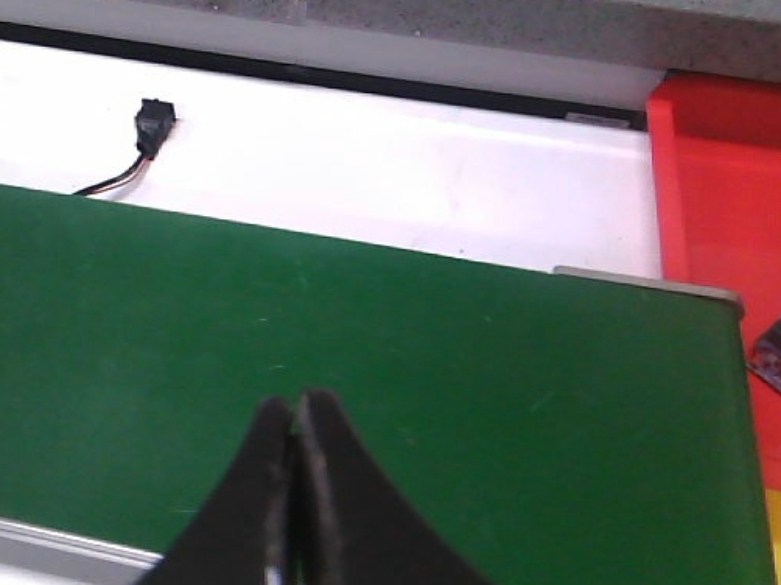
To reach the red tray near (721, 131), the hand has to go right.
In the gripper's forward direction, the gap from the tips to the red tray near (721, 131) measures 366 millimetres.
